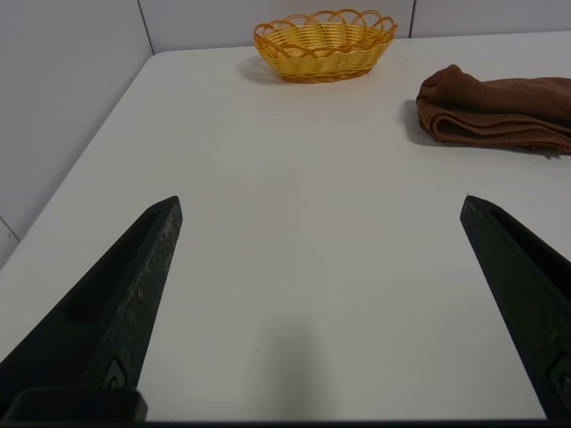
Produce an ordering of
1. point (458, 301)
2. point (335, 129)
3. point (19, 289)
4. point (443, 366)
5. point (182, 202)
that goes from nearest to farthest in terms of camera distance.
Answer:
1. point (443, 366)
2. point (458, 301)
3. point (19, 289)
4. point (182, 202)
5. point (335, 129)

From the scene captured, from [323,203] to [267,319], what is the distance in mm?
120

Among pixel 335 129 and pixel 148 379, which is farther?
pixel 335 129

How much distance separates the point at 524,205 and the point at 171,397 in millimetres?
303

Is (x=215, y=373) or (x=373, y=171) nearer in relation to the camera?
(x=215, y=373)

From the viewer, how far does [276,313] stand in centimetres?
25.8

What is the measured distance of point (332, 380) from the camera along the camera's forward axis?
0.223 metres

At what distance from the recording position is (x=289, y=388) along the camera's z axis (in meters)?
0.222

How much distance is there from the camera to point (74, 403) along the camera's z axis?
2.24 inches

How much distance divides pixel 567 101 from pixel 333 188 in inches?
8.88

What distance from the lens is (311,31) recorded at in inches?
21.42

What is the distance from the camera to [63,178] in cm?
39.6

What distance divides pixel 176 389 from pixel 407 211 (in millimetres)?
217

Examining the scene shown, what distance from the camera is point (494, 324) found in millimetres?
239

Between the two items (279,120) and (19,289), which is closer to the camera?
(19,289)

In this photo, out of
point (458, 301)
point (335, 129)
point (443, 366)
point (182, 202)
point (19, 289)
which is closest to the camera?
point (443, 366)

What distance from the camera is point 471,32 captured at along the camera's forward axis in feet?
1.913

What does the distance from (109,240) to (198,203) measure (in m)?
0.080

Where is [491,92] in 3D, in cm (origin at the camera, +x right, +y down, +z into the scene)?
(19.2, -11.3, 35.3)

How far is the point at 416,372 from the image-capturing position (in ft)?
0.729

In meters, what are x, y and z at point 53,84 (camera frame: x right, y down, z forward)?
(-0.231, -0.129, 0.381)

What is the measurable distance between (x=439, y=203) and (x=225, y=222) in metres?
0.181

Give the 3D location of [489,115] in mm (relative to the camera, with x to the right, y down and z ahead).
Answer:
(194, -94, 363)
